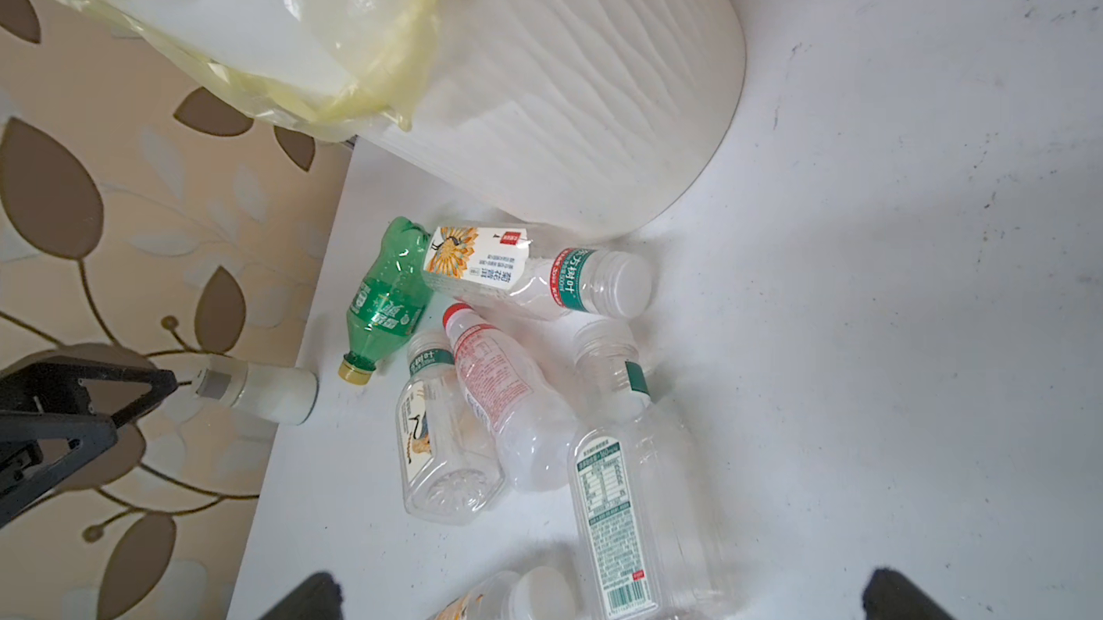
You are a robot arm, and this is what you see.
In this wrist photo, which way must the whitish jar be shifted sideways to sit at the horizontal centre?
=> right
Hey, how would you shift the whitish jar near 267,392 so it ends up where the green bottle near 384,302 is? Use the camera's left/right, up/down and forward/back. Use cm.
=> right by 17.4 centimeters / up by 9.6 centimeters / back by 9.4 centimeters
